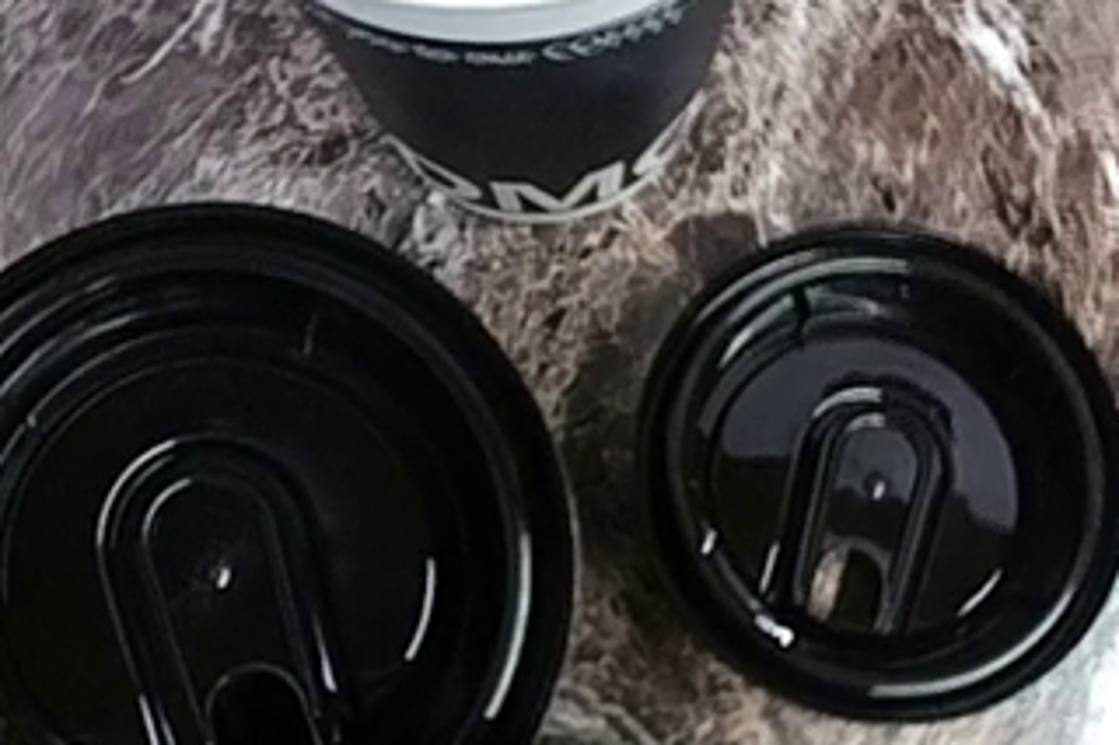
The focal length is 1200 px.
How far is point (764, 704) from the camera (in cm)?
21.9
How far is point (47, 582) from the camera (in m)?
0.14
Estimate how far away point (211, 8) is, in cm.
24.0
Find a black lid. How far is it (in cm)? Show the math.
Position in the image: (889, 484)
Edges: (884, 229), (884, 718)
Span in pixels = 718 - 229 = 489 px
True span ≈ 8.7 cm
Depth = focal length × true span / span in pixels = 1200 × 8.7 / 489 = 21.3 cm
